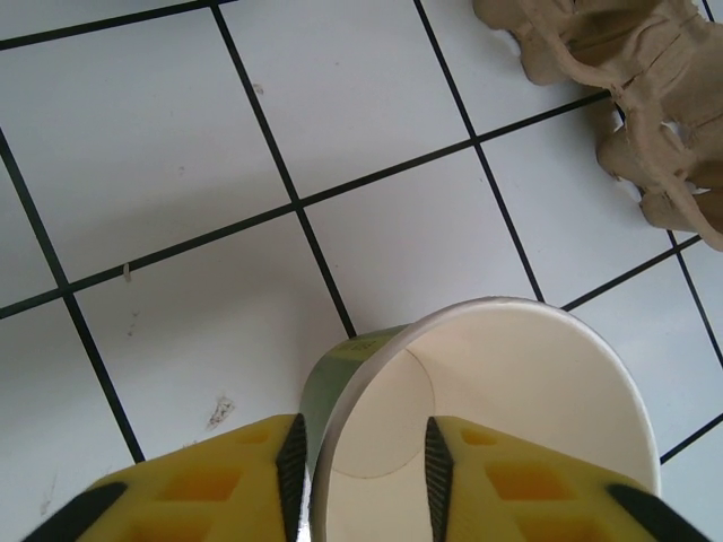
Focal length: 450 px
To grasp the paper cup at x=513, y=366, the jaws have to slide right.
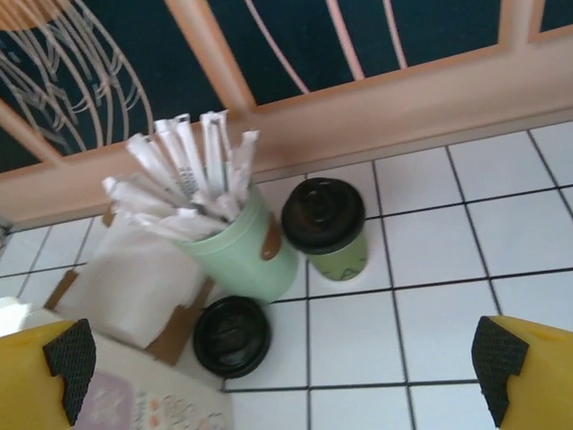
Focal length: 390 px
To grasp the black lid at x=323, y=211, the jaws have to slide right.
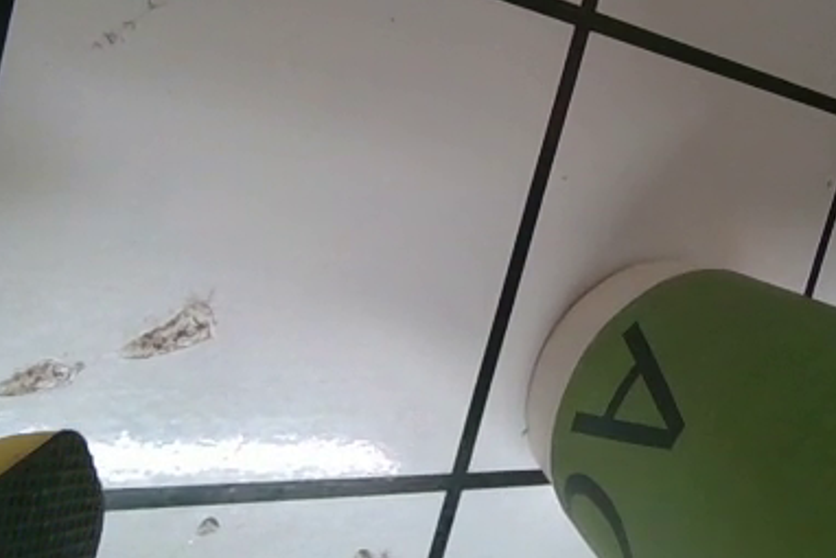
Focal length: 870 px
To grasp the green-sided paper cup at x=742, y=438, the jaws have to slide right.
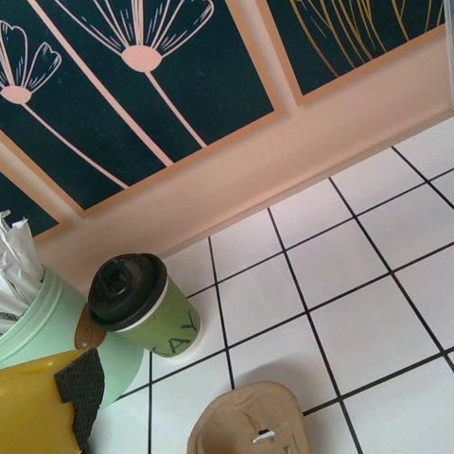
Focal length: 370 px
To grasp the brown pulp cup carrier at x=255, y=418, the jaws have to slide left.
